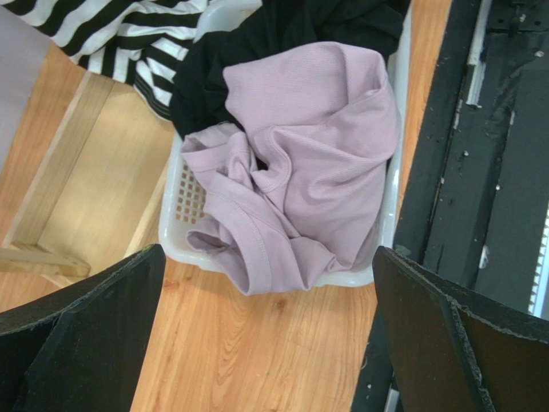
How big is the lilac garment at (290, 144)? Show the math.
Actual size ≈ 22.9 cm
Edge pixels: (285, 51), (300, 289)
Apparent size = sqrt((300 - 285)^2 + (289 - 51)^2) = 238 px
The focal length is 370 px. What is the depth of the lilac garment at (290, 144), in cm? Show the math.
Distance from the camera = focal length * actual size / apparent size = 370 * 22.9 / 238 = 35.6 cm
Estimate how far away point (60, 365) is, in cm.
7.6
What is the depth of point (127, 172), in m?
0.59
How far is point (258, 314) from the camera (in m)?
0.49
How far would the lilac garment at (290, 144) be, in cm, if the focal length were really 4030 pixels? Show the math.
Distance from the camera = focal length * actual size / apparent size = 4030 * 22.9 / 238 = 387.8 cm
